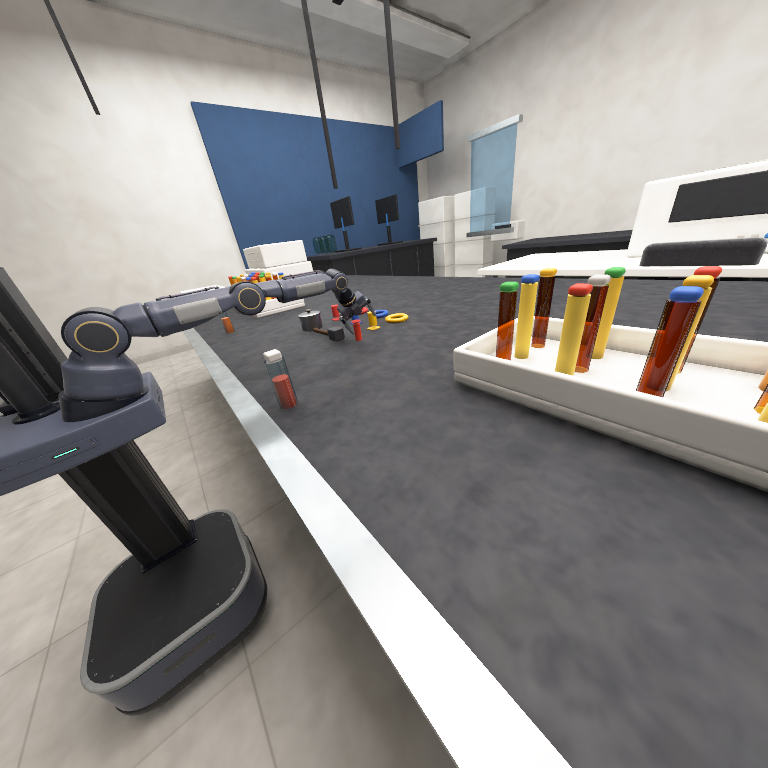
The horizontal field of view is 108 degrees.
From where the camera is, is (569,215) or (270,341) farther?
(569,215)

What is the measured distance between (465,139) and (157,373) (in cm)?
703.0

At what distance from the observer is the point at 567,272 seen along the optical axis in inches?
92.36

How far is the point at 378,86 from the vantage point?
531.3 centimetres

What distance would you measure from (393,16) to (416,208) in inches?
118.47

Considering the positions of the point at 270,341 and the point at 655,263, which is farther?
the point at 655,263

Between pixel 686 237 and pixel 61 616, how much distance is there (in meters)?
4.340

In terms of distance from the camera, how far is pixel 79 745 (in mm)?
832

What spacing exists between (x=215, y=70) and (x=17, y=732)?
639.8 cm

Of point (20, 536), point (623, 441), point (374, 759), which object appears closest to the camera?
point (623, 441)

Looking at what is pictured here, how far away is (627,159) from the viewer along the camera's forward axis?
4042 mm

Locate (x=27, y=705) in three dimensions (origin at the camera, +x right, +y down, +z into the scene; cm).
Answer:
(-119.6, 107.8, 92.7)

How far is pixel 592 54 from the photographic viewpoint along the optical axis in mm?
3919

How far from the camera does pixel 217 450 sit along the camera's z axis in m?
2.046

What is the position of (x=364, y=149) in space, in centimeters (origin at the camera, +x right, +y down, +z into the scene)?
(-38.2, -459.5, 541.8)

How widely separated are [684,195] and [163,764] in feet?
13.032

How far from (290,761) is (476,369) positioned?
1.172 metres

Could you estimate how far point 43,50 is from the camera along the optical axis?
302.6 centimetres

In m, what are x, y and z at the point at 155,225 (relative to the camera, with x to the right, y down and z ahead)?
(-3.280, -2.275, 3.968)

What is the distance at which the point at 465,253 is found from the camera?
5.752m

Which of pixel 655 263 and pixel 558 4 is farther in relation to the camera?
pixel 558 4

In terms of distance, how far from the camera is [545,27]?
13.690ft

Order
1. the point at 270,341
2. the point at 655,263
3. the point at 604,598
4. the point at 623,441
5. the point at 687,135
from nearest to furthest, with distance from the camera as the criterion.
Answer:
the point at 604,598
the point at 623,441
the point at 270,341
the point at 655,263
the point at 687,135
